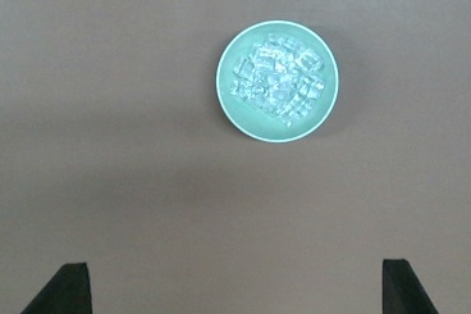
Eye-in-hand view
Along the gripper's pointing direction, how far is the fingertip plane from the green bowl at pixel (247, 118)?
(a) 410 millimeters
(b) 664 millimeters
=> (a)
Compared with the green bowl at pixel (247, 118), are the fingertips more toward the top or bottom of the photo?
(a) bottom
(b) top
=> (a)
